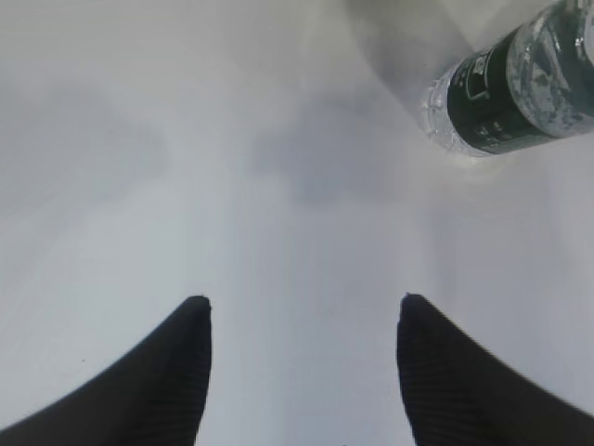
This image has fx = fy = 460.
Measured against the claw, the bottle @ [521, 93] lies right.
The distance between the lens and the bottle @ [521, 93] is 19.1 cm.
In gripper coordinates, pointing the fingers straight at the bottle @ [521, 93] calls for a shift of 9.0 cm to the right and 4.9 cm up.
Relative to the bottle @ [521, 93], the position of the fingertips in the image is lower.
